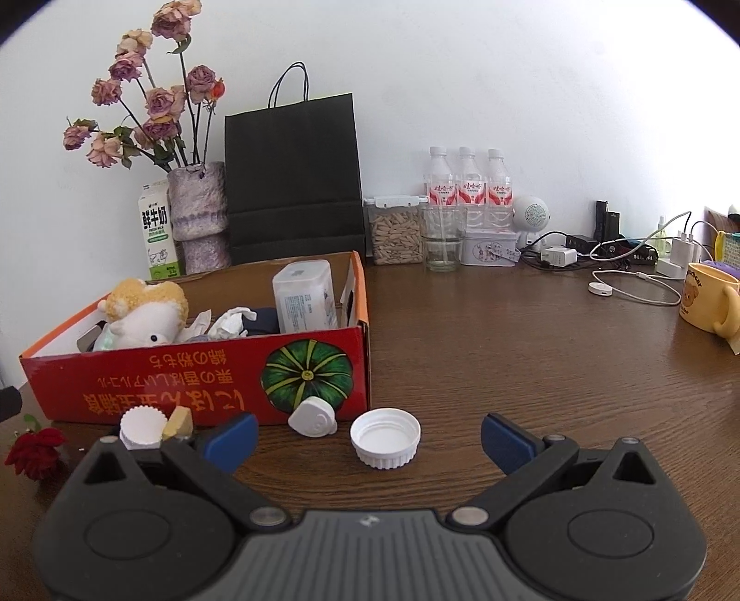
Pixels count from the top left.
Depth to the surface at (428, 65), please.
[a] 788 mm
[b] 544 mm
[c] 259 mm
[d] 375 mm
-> [b]
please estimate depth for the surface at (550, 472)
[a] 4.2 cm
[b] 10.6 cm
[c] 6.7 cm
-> [c]
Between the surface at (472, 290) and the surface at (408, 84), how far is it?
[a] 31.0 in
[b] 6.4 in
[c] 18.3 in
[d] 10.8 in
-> [c]
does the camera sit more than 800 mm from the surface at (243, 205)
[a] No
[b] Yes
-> [a]
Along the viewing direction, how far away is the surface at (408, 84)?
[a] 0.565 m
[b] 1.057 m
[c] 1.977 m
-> [a]
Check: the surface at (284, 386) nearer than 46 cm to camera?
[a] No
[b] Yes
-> [b]
